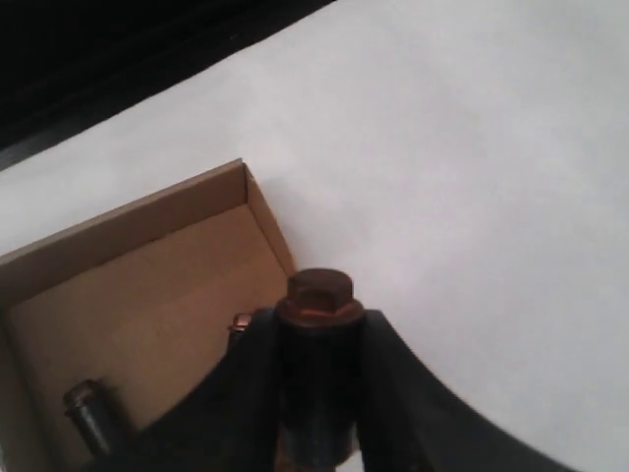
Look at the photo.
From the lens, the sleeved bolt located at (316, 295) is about 10.5 cm away.
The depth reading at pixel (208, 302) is 28.5 cm.
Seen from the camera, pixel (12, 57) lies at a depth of 33.3 cm.
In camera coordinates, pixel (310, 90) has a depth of 36.6 cm.
